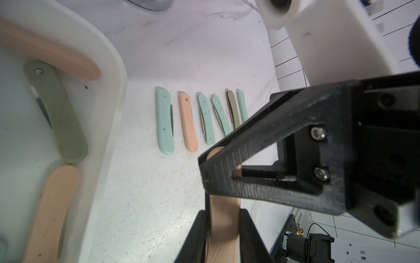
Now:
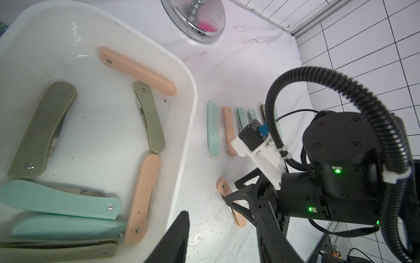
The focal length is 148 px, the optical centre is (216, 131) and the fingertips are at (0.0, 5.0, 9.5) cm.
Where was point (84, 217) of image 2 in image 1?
out of view
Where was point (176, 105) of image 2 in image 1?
[102, 92]
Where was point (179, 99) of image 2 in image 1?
[105, 84]
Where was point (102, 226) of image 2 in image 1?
out of view
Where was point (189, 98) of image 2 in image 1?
[115, 82]
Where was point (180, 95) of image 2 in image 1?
[105, 79]
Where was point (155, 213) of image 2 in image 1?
[70, 249]
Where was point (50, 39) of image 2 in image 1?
out of view
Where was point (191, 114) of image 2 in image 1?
[117, 104]
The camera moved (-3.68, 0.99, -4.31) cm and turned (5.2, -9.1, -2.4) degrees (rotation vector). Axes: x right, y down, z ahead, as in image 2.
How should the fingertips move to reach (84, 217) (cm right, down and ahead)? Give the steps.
Match in image 1: out of view, so can't triangulate
Depth by eye ≈ 15.6 cm
Right of the camera ≈ -14.0 cm
Down from the camera ≈ 8.4 cm
Offset = (right, down, depth) − fingertips = (-14.0, 8.4, 15.6) − (0.0, 5.0, 9.5) = (-14.0, 3.4, 6.1) cm
Between the fingers? no
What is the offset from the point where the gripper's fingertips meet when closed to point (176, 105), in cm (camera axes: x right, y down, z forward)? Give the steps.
Match in image 1: (102, 92)
Lens distortion: small
Without the rotation = (102, 92) rotated by (-5.2, 9.1, 2.4) degrees = (139, 105)
Shift in x = 139 − 176 = -37 px
Pixels from centre = 139 − 216 = -77 px
Depth = (focal length × move right − pixels from centre × move ahead) ÷ shift = (148 × (-3.68) − (-77) × (-4.31)) ÷ (-37) = (-544.64 − 331.87) ÷ (-37) = -876.51 ÷ (-37) = 23.7 cm
Right of the camera ≈ -6.5 cm
Down from the camera ≈ -4.0 cm
Offset = (right, down, depth) − fingertips = (-6.5, -4.0, 23.7) − (0.0, 5.0, 9.5) = (-6.5, -9.0, 14.2) cm
Between the fingers? no
